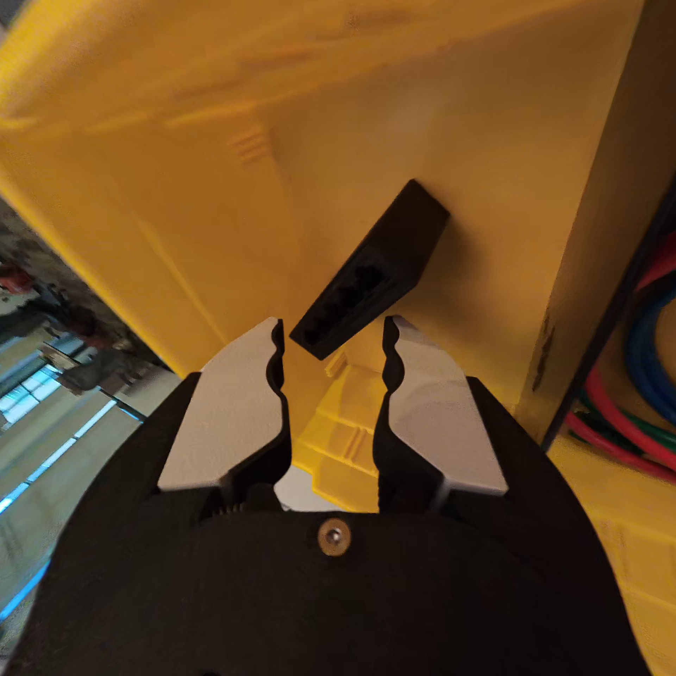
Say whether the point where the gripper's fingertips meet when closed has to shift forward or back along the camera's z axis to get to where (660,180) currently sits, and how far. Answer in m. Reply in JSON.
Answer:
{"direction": "back", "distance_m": 0.100}

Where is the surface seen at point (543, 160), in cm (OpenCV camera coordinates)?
(7.1, -6.1, 9.8)

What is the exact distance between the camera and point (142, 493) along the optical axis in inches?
2.31

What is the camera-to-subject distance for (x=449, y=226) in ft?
0.421

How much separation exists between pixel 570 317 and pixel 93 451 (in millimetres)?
5278

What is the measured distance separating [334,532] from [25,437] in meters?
6.679

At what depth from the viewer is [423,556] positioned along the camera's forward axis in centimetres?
4.7

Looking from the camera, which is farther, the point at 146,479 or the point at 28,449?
the point at 28,449

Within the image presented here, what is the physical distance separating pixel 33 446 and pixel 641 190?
20.902 feet

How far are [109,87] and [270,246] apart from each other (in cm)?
8.9

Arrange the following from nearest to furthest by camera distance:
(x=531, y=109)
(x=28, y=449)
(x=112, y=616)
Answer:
(x=112, y=616) → (x=531, y=109) → (x=28, y=449)

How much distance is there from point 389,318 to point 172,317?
0.309ft

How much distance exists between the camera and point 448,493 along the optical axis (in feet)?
0.202

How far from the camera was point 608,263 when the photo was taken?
0.060 meters

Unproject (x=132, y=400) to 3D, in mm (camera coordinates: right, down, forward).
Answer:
(-3081, 930, 4246)

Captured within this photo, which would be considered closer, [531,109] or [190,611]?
[190,611]

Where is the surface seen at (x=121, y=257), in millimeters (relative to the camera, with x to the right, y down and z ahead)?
(-78, -29, 102)

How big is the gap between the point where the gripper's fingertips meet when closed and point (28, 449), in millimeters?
6311

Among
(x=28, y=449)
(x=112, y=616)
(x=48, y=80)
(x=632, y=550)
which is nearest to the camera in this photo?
(x=112, y=616)

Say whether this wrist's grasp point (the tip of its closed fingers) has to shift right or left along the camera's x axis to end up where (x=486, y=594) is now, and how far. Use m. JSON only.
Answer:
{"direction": "right", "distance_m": 0.024}

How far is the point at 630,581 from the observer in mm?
126

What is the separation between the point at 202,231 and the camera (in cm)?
12.3

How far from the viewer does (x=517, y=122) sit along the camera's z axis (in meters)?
0.094

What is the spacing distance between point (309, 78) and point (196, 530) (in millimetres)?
144

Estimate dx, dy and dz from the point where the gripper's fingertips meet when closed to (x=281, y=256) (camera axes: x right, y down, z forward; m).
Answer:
(-0.032, -0.039, 0.019)

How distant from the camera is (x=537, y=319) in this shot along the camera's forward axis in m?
0.139
